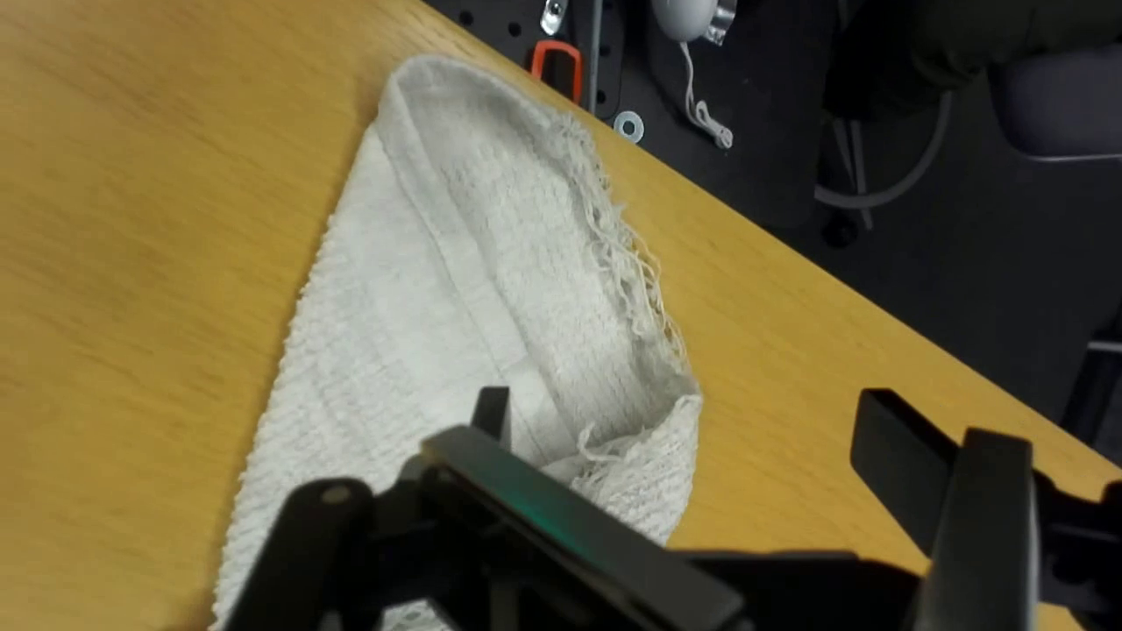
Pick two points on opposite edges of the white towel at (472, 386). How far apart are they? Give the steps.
Actual size ≈ 15.1 cm
Opposite edges: (289, 328), (695, 457)
Size in pixels = √((695 - 289)² + (457 - 328)²) = 426 px
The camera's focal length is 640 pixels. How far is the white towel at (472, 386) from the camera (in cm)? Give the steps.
Distance = focal length · actual size / size in pixels = 640 · 15.1 / 426 = 22.7 cm
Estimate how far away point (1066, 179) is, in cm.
158.1
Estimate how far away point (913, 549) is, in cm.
32.5
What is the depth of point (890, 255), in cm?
143.7
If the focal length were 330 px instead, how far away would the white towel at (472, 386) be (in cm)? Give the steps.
Distance = focal length · actual size / size in pixels = 330 · 15.1 / 426 = 11.7 cm
